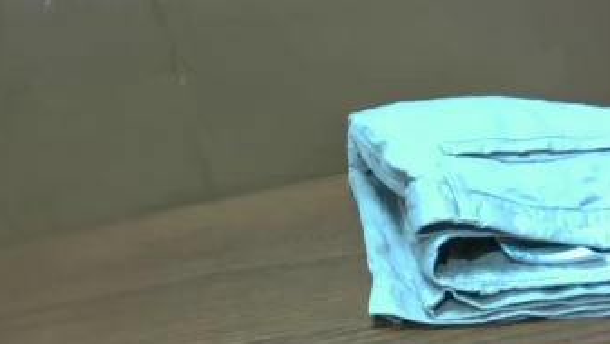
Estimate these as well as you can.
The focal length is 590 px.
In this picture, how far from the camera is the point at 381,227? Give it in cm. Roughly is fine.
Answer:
48 centimetres
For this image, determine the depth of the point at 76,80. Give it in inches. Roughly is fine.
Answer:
23 inches
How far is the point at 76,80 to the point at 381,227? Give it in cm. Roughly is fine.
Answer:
34 centimetres
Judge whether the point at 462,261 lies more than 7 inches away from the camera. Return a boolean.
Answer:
true
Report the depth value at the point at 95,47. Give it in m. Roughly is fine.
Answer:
0.58 metres
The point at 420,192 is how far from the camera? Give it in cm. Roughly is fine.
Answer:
41 centimetres
